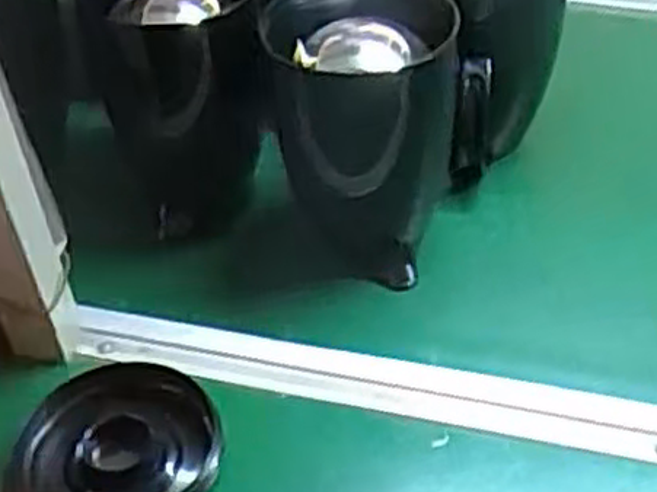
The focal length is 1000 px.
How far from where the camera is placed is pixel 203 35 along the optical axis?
688 mm

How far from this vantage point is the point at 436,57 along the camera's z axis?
24.36 inches

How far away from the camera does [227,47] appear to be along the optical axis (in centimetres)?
68.8

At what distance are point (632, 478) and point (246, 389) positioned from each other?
0.257 meters

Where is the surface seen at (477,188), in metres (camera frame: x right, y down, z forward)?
(0.122, -0.047, 0.811)

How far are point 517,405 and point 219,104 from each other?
0.305m

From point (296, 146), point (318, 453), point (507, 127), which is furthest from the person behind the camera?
point (507, 127)

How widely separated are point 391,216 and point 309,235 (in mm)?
80

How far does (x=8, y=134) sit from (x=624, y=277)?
0.445m

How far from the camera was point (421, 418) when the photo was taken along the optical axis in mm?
654

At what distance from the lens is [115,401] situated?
65.1cm

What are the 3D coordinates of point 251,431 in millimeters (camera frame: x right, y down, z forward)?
(-49, 120, 647)

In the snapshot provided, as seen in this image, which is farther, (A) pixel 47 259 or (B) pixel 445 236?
(B) pixel 445 236

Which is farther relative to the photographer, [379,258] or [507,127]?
[507,127]

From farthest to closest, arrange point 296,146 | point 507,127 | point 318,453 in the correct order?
point 507,127 → point 296,146 → point 318,453

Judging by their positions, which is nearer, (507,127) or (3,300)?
(3,300)

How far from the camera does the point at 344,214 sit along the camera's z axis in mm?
766

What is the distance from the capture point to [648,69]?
1.053 meters

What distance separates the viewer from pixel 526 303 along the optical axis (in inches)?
28.18

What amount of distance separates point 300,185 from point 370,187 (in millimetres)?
61

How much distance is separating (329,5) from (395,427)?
30.3 centimetres

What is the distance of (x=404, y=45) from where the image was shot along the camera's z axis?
26.17 inches

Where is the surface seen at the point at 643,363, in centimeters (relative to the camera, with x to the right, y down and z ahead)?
(22.0, 8.2, 68.2)
